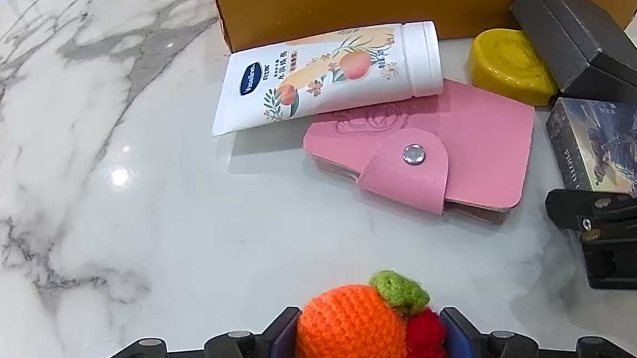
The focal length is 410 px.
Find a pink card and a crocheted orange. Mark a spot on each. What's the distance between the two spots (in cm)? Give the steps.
Pink card: at (473, 135), depth ~ 18.3 cm
Crocheted orange: at (351, 345), depth ~ 11.9 cm
Offset in the image plane ~ 9.3 cm
Depth offset = 18.3 - 11.9 = 6.4 cm
Distance = sqrt(offset in the image plane**2 + depth offset**2) = sqrt(9.3**2 + 6.4**2) = 11.3 cm
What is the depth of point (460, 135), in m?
0.18
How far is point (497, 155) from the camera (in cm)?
17.7
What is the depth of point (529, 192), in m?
0.19
